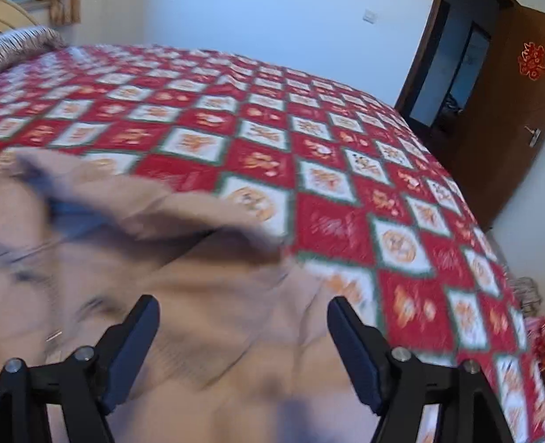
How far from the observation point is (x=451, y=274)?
1.017 ft

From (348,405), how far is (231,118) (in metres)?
0.453

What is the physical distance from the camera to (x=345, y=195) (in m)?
0.368

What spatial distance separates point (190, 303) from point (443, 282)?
1.005ft

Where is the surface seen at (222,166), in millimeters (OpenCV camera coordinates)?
(-63, -70, 335)

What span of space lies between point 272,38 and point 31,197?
1897 millimetres

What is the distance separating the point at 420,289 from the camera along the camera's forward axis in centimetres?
27.6

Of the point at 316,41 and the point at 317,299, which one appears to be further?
the point at 316,41

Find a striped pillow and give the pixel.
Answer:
(6, 48)

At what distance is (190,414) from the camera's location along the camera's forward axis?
118 mm

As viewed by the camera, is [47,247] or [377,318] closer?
[47,247]

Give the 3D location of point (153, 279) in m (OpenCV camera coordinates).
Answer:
(-0.078, 0.038, 0.164)

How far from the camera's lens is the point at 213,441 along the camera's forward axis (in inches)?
4.24

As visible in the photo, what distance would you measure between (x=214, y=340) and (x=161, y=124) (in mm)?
351

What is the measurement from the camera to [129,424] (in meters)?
0.101

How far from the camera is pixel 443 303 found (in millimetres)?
269

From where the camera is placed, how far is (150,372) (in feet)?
0.428

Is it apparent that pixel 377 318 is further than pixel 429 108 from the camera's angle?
No
